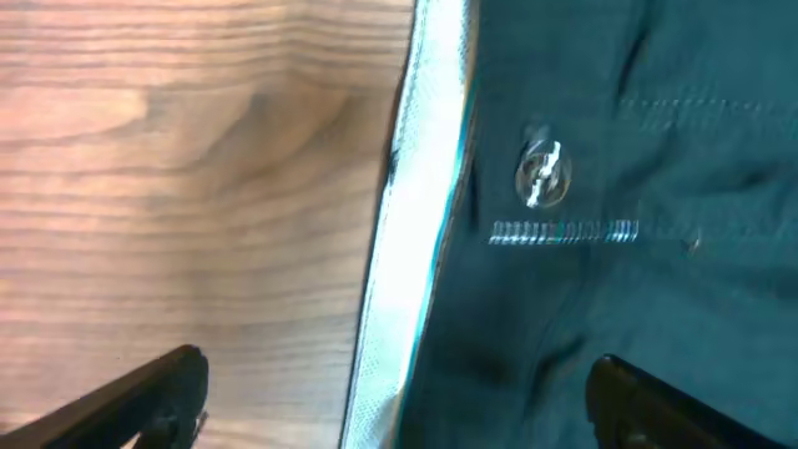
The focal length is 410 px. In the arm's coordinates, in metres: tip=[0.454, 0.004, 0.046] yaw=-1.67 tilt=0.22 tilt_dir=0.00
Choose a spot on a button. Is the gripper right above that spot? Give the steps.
Button: at (544, 167)
Spot straight below the gripper: (401, 287)
Offset right in the picture: about 0.048 m
Offset up in the picture: about 0.043 m
Picture right, in the arm's axes = (cos(yaw), sin(yaw)) = (cos(-1.67), sin(-1.67)) = (-0.099, -0.995)
Picture up, in the arm's axes = (-sin(yaw), cos(yaw)) = (0.995, -0.099)
Move = offset right * picture right + offset up * picture up = 0.048 * (-0.099, -0.995) + 0.043 * (0.995, -0.099) = (0.038, -0.052) m
New position = tip + move = (0.454, 0.004) + (0.038, -0.052) = (0.492, -0.048) m
Distance to move = sqrt(0.038^2 + (-0.052)^2) = 0.064 m
Lined up (within 0.02 m)? 0.064 >= 0.02, so no
